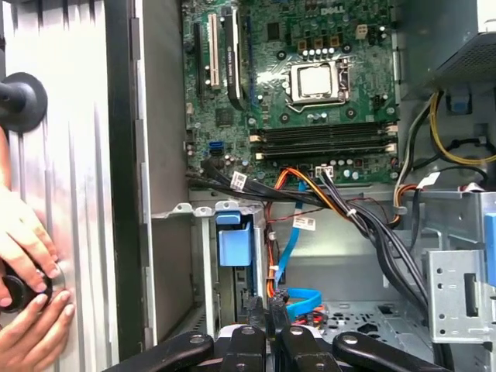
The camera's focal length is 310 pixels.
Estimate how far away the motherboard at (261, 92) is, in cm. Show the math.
True size: about 24.4 cm
Edges: (185, 92), (394, 92)
Size in the image = 394 - 185 = 209 px
Distance from the camera = focal length * true size / size in the image = 310 * 24.4 / 209 = 36.2 cm
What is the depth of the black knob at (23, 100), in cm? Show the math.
True size: about 8.2 cm
Edges: (23, 73), (23, 132)
Size in the image = 132 - 73 = 59 px
Distance from the camera = focal length * true size / size in the image = 310 * 8.2 / 59 = 43.1 cm
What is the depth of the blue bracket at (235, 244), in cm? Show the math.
True size: about 4.1 cm
Edges: (232, 211), (237, 266)
Size in the image = sqrt((237 - 232)^2 + (266 - 211)^2) = 55 px
Distance from the camera = focal length * true size / size in the image = 310 * 4.1 / 55 = 23.1 cm
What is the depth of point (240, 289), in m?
0.230
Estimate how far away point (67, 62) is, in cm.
42.0
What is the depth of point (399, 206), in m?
0.315
